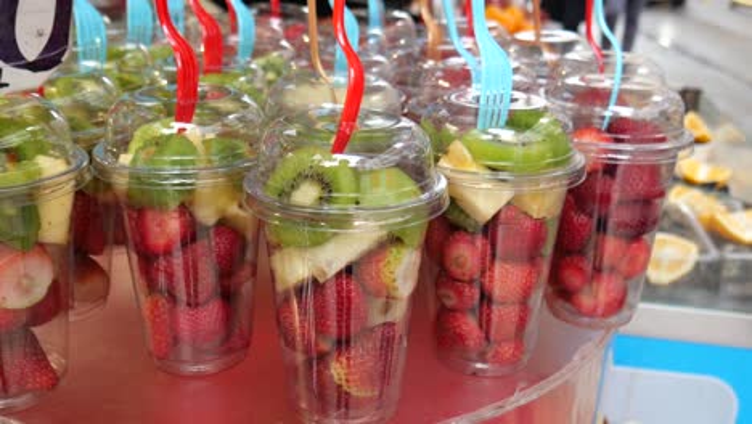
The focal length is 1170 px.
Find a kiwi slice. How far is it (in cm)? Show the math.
Location: (309, 191)
Edge pixels: (282, 244), (330, 153)
Apparent size = √((330 - 282)² + (244 - 153)²) = 103 px
Real size ≈ 5.1 cm
Depth = focal length · real size / apparent size = 1170 · 5.1 / 103 = 57.9 cm
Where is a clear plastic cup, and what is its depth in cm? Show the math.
Location: (185, 220)
Edge pixels: (172, 89), (204, 371)
Apparent size = √((204 - 172)² + (371 - 89)²) = 284 px
Real size ≈ 15.4 cm
Depth = focal length · real size / apparent size = 1170 · 15.4 / 284 = 63.4 cm
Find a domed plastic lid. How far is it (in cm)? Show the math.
Location: (349, 175)
Edge pixels: (254, 167), (444, 180)
Apparent size = √((444 - 254)² + (180 - 167)²) = 190 px
Real size ≈ 9.5 cm
Depth = focal length · real size / apparent size = 1170 · 9.5 / 190 = 58.5 cm
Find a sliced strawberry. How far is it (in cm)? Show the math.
Location: (164, 230)
Edge pixels: (138, 236), (195, 222)
Apparent size = √((195 - 138)² + (236 - 222)²) = 59 px
Real size ≈ 3.1 cm
Depth = focal length · real size / apparent size = 1170 · 3.1 / 59 = 61.5 cm
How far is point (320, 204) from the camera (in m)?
0.57
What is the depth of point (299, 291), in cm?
58.9
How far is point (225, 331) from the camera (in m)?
0.65
